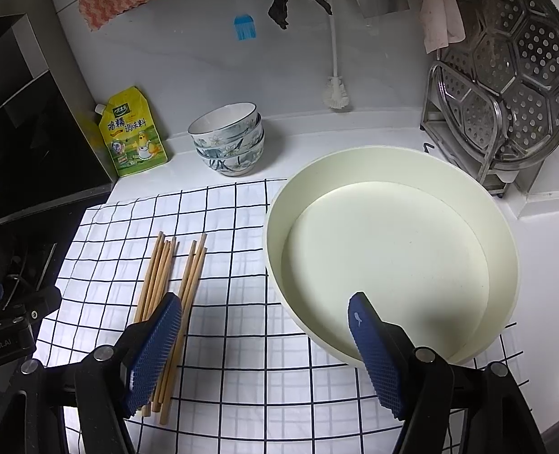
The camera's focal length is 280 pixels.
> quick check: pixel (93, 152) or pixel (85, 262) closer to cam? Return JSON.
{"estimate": "pixel (85, 262)"}
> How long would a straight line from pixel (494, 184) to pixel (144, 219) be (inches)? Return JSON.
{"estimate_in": 23.1}
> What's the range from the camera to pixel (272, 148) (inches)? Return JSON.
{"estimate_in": 20.2}
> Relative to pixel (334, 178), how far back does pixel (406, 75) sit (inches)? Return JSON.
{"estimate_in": 2.7}
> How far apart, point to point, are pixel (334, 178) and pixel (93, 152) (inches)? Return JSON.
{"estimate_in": 17.9}
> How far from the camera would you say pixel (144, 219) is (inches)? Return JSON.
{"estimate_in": 16.6}
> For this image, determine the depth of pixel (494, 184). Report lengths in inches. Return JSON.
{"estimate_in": 13.9}
